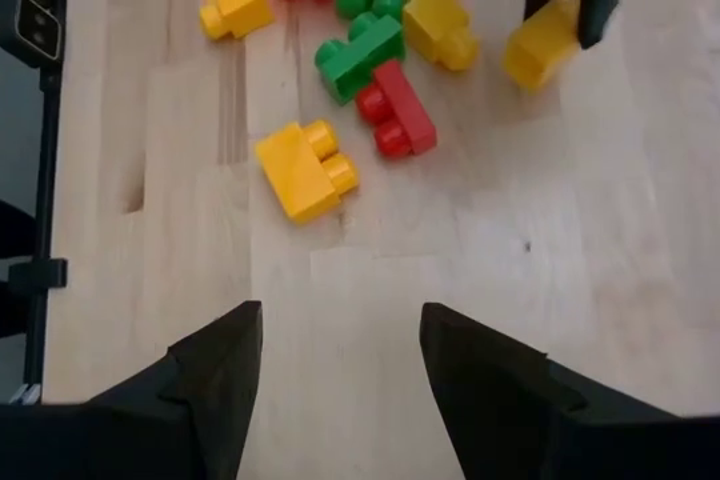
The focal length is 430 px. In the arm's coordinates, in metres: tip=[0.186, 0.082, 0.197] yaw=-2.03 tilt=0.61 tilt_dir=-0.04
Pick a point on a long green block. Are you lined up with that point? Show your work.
Long green block: at (347, 60)
Spot straight below the gripper: (399, 323)
Gap right in the picture ~ -0.028 m
Gap up in the picture ~ 0.186 m
Picture right, in the arm's axes = (cos(yaw), sin(yaw)) = (cos(-2.03), sin(-2.03)) = (-0.443, -0.896)
Picture up, in the arm's axes = (-sin(yaw), cos(yaw)) = (0.896, -0.443)
Move = gap right * picture right + gap up * picture up = -0.028 * (-0.443, -0.896) + 0.186 * (0.896, -0.443) = (0.179, -0.057) m
Goal = tip + move = (0.186, 0.082) + (0.179, -0.057) = (0.365, 0.025) m
Distance to move = sqrt(0.179**2 + (-0.057)**2) = 0.188 m
Lined up (within 0.02 m)? 0.188 >= 0.02, so no
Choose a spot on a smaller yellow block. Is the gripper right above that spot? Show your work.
Smaller yellow block: at (240, 19)
Spot straight below the gripper: (399, 323)
Gap right in the picture ~ -0.117 m
Gap up in the picture ~ 0.244 m
Picture right, in the arm's axes = (cos(yaw), sin(yaw)) = (cos(-2.03), sin(-2.03)) = (-0.443, -0.896)
Picture up, in the arm's axes = (-sin(yaw), cos(yaw)) = (0.896, -0.443)
Move = gap right * picture right + gap up * picture up = -0.117 * (-0.443, -0.896) + 0.244 * (0.896, -0.443) = (0.270, -0.003) m
Goal = tip + move = (0.186, 0.082) + (0.270, -0.003) = (0.456, 0.079) m
Distance to move = sqrt(0.270**2 + (-0.003)**2) = 0.270 m
Lined up (within 0.02 m)? 0.270 >= 0.02, so no
